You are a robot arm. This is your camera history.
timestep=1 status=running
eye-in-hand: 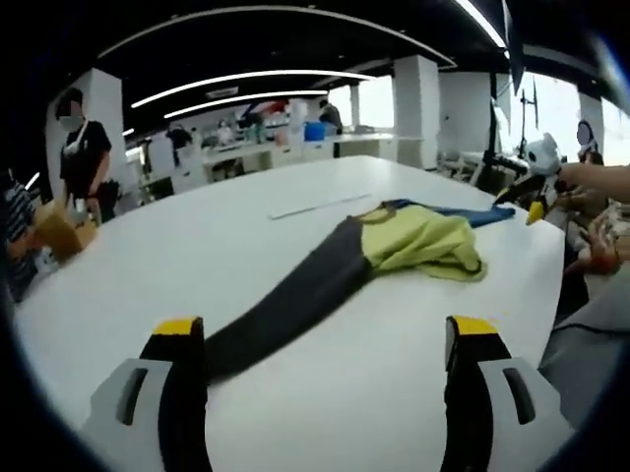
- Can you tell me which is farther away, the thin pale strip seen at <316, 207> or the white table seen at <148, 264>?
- The thin pale strip is further away.
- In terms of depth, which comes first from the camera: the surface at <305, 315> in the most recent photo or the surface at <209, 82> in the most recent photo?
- The closer one is the surface at <305, 315> in the most recent photo.
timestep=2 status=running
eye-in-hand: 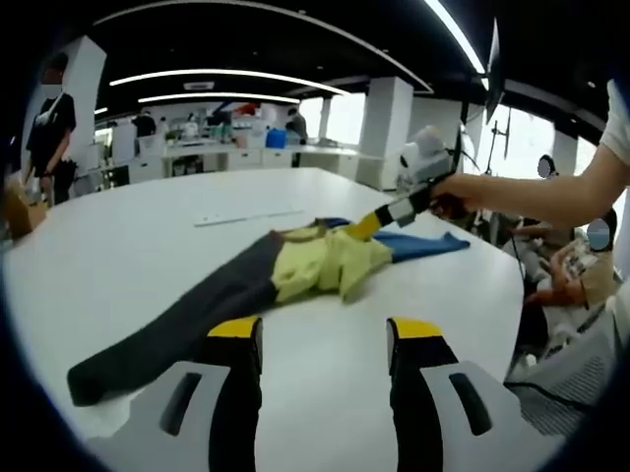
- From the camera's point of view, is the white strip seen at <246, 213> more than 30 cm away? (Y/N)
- Y
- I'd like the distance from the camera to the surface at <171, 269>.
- Its depth is about 26.9 cm.
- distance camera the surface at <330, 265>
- 28.1 cm, roughly.
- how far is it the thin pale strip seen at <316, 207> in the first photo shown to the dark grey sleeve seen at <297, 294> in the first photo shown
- About 31.8 cm apart.
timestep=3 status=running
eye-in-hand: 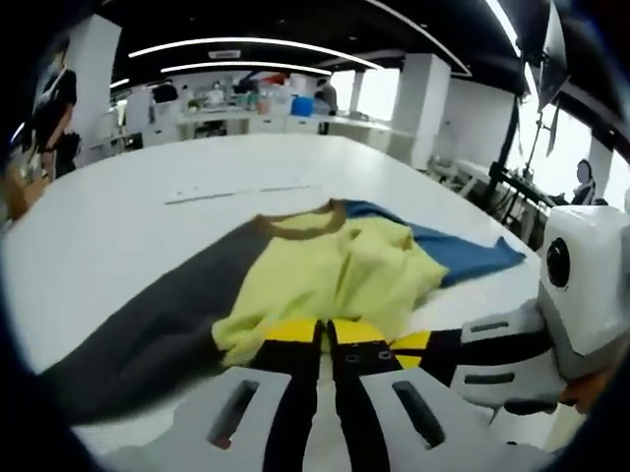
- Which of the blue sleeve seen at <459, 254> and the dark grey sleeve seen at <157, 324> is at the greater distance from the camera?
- The blue sleeve is farther.
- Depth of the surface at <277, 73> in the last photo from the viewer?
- Depth: 465.3 cm.
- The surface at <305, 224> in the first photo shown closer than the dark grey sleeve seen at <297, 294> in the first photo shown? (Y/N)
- N
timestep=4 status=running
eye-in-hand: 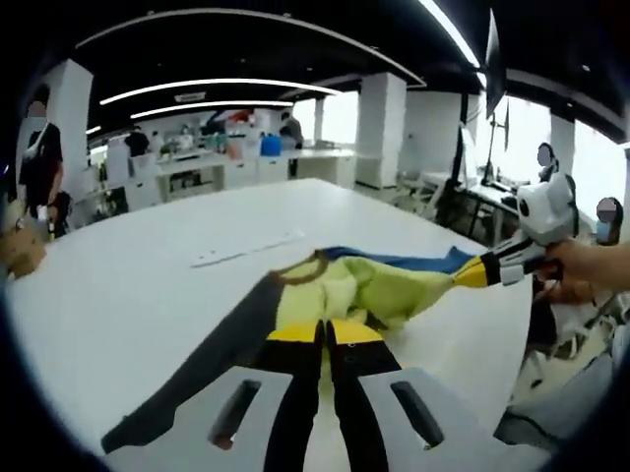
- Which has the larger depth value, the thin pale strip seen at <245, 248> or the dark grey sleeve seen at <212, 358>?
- Probably the thin pale strip.
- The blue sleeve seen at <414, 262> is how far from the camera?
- It's roughly 45.5 cm from the lens.
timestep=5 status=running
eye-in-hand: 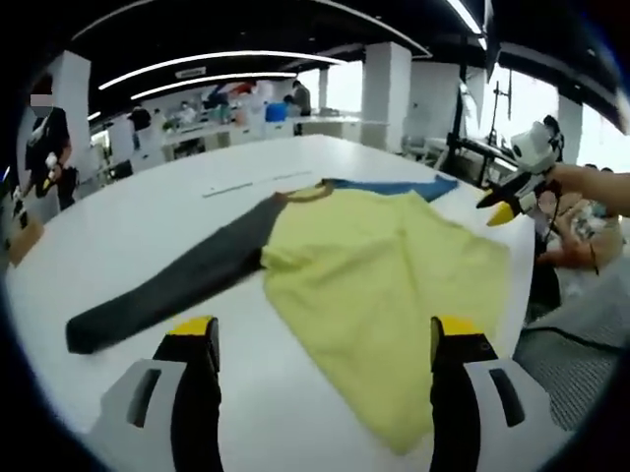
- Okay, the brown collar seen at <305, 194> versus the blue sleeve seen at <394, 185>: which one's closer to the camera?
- The nearer one is the brown collar.
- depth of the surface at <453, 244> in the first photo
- That's 27.3 cm.
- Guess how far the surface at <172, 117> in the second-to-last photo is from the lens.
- Somewhere near 417.2 cm.
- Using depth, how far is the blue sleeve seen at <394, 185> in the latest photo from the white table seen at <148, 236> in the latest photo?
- It's about 54.9 cm.
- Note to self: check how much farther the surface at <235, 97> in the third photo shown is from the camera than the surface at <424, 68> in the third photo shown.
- Close to 153.8 cm.
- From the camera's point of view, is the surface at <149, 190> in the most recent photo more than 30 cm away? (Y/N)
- Y
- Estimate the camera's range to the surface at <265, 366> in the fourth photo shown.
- Close to 6.5 cm.
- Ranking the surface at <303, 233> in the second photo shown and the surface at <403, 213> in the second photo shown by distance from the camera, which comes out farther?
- My answer is the surface at <303, 233> in the second photo shown.
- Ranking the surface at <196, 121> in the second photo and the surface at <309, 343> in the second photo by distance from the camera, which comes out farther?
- The farther one is the surface at <196, 121> in the second photo.
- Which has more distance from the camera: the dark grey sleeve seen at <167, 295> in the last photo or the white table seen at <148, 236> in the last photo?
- I think the white table.
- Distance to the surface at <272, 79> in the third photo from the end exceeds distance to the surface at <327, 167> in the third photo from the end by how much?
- Approximately 414.4 cm.
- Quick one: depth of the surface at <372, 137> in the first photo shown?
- Looks like 301.0 cm.
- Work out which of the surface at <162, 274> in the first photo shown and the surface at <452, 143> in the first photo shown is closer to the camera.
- It looks like the surface at <162, 274> in the first photo shown is nearer.
